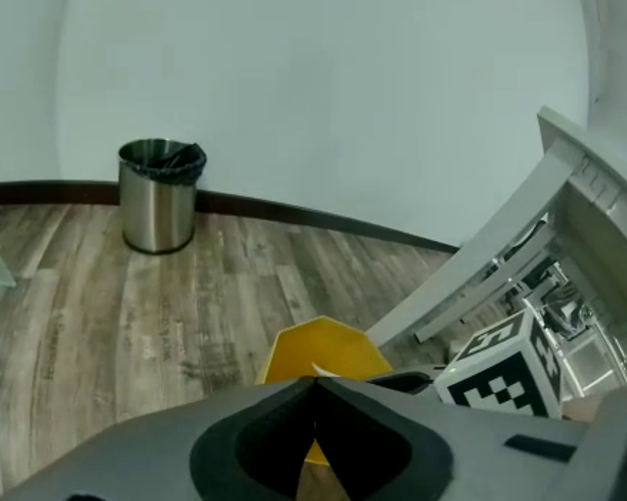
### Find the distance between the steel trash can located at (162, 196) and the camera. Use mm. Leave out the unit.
504

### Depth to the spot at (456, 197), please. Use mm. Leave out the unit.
1461

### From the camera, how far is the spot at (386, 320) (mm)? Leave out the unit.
457

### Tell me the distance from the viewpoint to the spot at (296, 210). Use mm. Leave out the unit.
1043

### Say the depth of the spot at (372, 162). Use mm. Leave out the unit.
1006

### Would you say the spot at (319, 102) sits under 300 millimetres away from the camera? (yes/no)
No.

